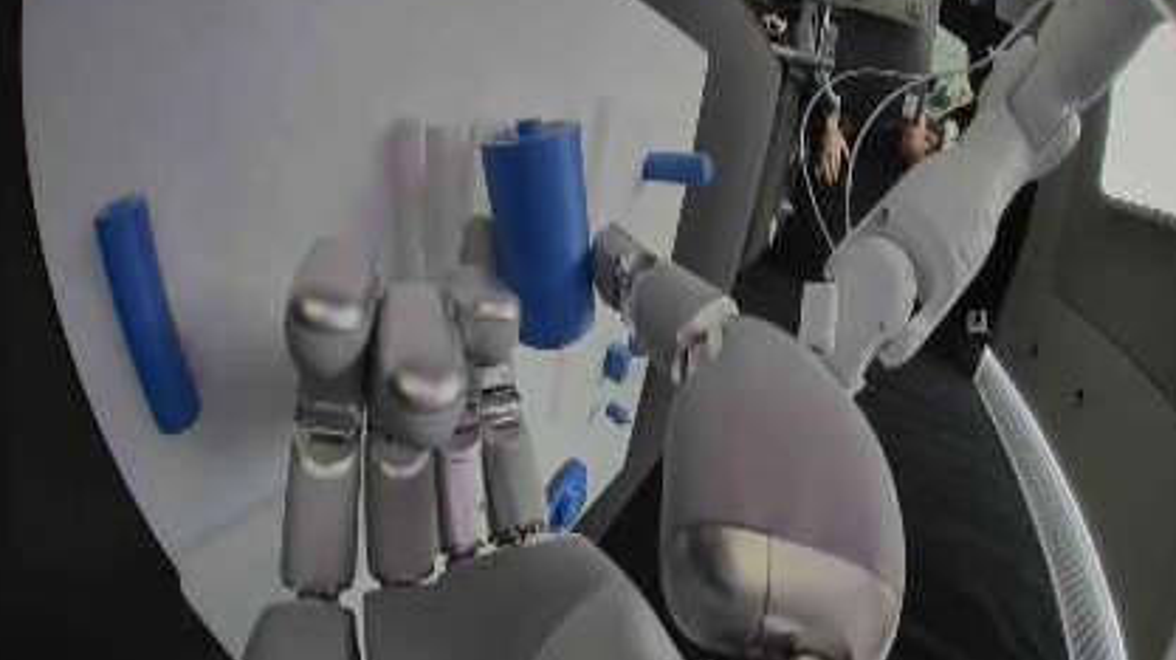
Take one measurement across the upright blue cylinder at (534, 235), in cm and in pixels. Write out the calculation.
Physical size ~ 3.1 cm
Edges: (496, 239), (588, 231)
Size in pixels = sqrt((588 - 496)**2 + (239 - 231)**2) = 92 px
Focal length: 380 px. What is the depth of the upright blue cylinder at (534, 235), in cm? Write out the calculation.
Distance from the camera = focal length * physical size / size in pixels = 380 * 3.1 / 92 = 12.8 cm
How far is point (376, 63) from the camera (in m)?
0.10
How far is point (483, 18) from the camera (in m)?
0.12
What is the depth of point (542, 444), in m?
0.27
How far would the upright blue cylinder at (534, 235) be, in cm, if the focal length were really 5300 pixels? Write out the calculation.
Distance from the camera = focal length * physical size / size in pixels = 5300 * 3.1 / 92 = 178.6 cm
